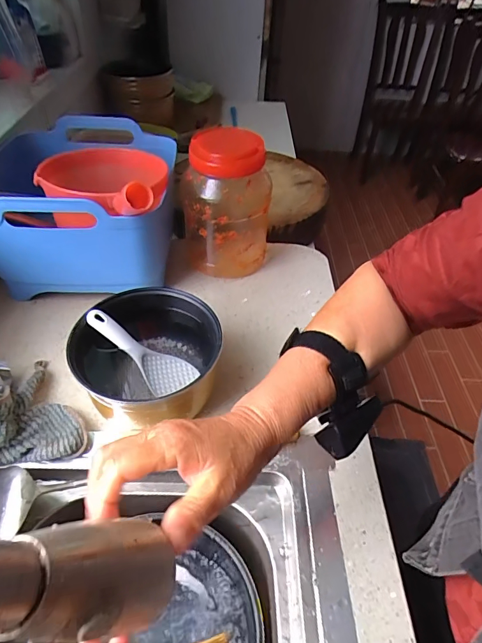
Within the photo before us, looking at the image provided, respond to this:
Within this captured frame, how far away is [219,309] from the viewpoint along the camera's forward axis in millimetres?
696

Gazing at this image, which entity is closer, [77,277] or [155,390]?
[155,390]

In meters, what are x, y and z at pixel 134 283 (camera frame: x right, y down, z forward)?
(-0.175, -0.062, 0.665)

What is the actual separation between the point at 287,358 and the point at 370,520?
9.59 inches

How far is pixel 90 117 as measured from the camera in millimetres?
760

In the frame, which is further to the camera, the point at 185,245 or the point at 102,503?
the point at 185,245

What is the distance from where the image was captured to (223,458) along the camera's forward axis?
10.73 inches

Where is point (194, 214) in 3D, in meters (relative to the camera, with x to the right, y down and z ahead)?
(-0.076, -0.176, 0.669)

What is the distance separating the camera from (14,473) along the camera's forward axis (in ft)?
1.486

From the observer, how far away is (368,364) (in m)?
0.362

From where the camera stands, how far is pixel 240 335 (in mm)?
656

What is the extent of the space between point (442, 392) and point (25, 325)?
1.462 m

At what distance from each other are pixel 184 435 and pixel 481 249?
24.6 cm

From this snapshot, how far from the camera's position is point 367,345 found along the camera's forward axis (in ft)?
1.184

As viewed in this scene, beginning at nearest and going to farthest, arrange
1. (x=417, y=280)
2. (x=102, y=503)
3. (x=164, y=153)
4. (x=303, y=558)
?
(x=102, y=503) → (x=417, y=280) → (x=303, y=558) → (x=164, y=153)

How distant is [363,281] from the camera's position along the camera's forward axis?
15.21 inches

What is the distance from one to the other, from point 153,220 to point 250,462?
1.364 feet

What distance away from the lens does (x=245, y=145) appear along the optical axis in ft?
2.049

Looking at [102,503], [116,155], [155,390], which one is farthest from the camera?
[116,155]

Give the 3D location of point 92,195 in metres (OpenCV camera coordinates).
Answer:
(-0.205, -0.174, 0.561)

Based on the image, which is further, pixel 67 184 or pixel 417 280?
pixel 67 184

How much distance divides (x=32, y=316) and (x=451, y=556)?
648mm

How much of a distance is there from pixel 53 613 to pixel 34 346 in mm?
542
